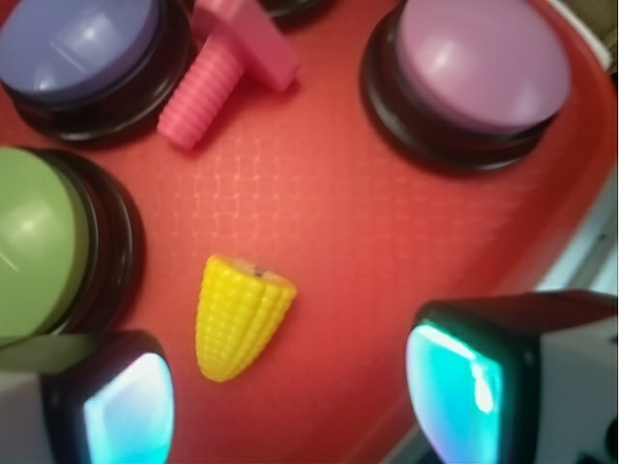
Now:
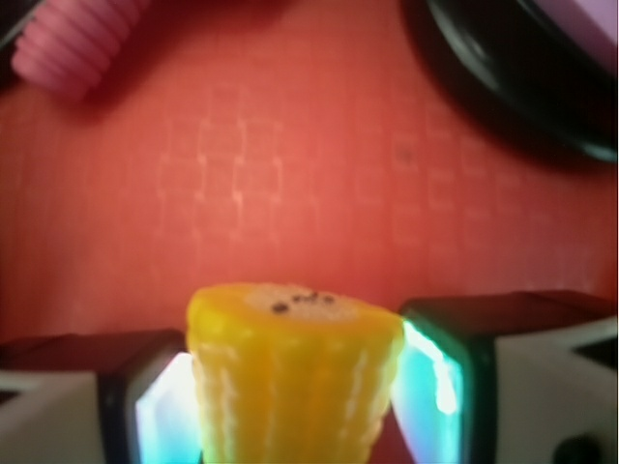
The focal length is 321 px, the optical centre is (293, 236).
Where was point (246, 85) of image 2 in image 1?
[277, 138]
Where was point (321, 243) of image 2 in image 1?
[320, 219]
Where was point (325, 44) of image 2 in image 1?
[318, 114]
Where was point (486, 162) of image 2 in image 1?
[407, 175]
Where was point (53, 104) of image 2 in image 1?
[171, 148]
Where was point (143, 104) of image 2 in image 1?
[223, 149]
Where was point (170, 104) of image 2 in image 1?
[238, 149]
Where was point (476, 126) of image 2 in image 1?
[401, 155]
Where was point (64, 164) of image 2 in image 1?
[181, 181]
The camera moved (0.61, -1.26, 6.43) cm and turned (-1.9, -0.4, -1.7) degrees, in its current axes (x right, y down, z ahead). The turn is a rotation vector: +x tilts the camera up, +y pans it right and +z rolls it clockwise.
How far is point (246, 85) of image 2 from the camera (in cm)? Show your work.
Same point in image 1: (277, 138)
Lens distortion: small
Without the rotation = (277, 138) rotated by (1.9, 0.4, 1.7) degrees = (282, 126)
Parallax in y = 126 - 85 = 41 px
Pixels from centre = 126 - 236 = -110 px
Depth = (focal length * move down - pixels from centre * move ahead) / parallax = (321 * (-1.26) - (-110) * 6.43) / 41 = (-404.46 - (-707.3)) / 41 = 302.84 / 41 = 7.4 cm
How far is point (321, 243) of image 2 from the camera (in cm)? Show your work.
Same point in image 1: (320, 219)
Lens distortion: small
Without the rotation = (320, 219) rotated by (1.9, 0.4, 1.7) degrees = (323, 209)
Parallax in y = 209 - 243 = -34 px
Pixels from centre = 209 - 236 = -27 px
Depth = (focal length * move down - pixels from centre * move ahead) / parallax = (321 * (-1.26) - (-27) * 6.43) / (-34) = (-404.46 - (-173.61)) / (-34) = -230.85 / (-34) = 6.8 cm
